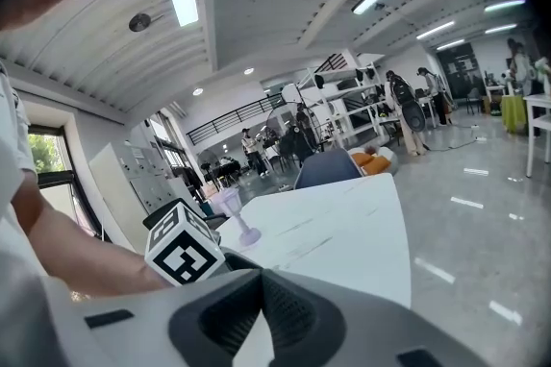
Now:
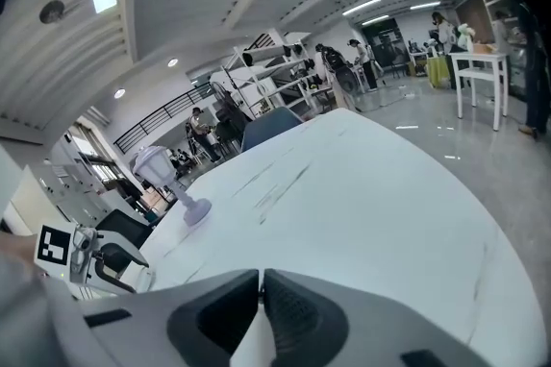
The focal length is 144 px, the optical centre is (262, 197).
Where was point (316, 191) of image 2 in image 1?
[324, 262]
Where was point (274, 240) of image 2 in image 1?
hidden
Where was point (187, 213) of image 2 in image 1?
[242, 236]
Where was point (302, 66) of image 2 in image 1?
[373, 91]
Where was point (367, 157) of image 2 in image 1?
[370, 249]
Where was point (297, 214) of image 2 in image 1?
[306, 273]
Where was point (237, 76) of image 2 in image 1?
[307, 96]
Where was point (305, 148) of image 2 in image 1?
[339, 215]
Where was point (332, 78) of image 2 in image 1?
[399, 111]
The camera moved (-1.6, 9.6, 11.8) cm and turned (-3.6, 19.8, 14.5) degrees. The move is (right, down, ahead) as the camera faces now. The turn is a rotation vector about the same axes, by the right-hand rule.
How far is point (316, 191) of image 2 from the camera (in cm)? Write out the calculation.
Match in image 1: (324, 262)
Lens distortion: too large to triangulate
Depth ≈ 17.9 cm
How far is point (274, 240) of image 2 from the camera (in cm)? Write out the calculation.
Match in image 1: hidden, so can't triangulate
Depth ≈ 15.6 cm
